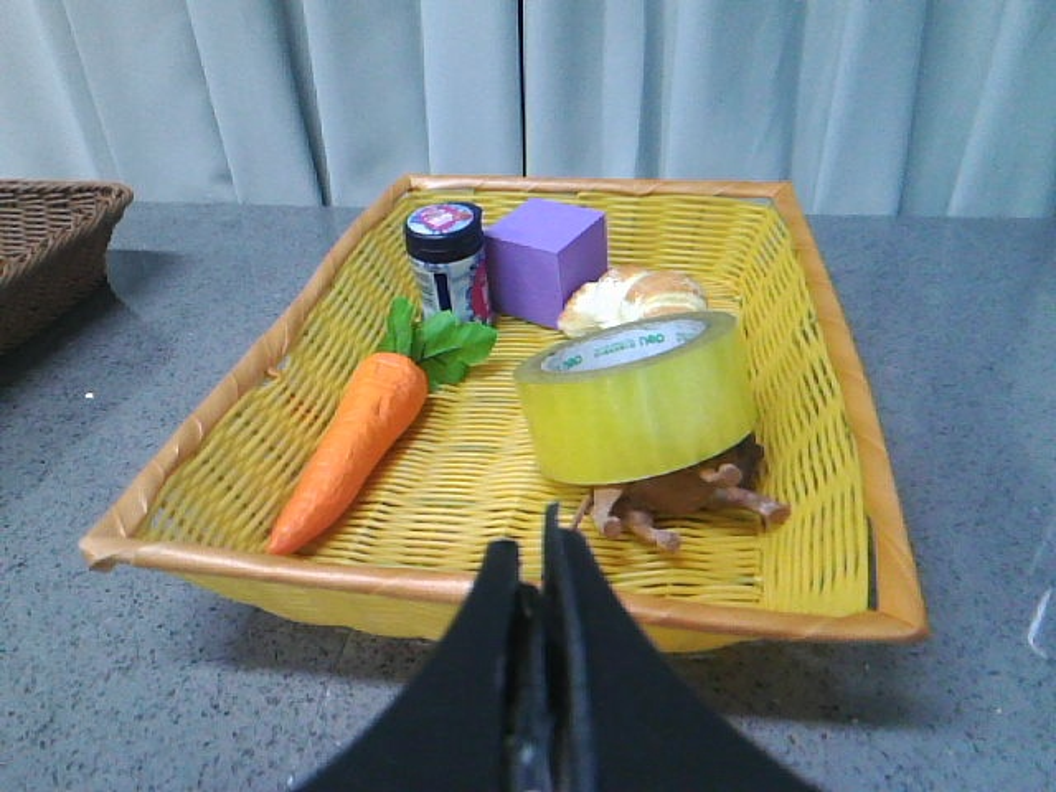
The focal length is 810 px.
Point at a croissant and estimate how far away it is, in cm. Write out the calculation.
Position in the image: (629, 292)
Edge pixels: (564, 308), (693, 281)
Span in the image = √((693 - 564)² + (308 - 281)²) = 132 px
True span ≈ 8.2 cm
Depth = focal length · true span / span in the image = 810 · 8.2 / 132 = 50.3 cm
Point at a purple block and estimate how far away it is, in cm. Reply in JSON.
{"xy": [548, 246], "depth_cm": 50.1}
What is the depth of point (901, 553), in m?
0.281
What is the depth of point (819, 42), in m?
0.654
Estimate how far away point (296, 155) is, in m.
0.751
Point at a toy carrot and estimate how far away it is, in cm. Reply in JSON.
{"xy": [423, 355], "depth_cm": 47.3}
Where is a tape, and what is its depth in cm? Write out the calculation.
Position in the image: (647, 396)
Edge pixels: (530, 430), (746, 371)
Span in the image = √((746 - 530)² + (430 - 371)²) = 224 px
True span ≈ 10.1 cm
Depth = focal length · true span / span in the image = 810 · 10.1 / 224 = 36.5 cm
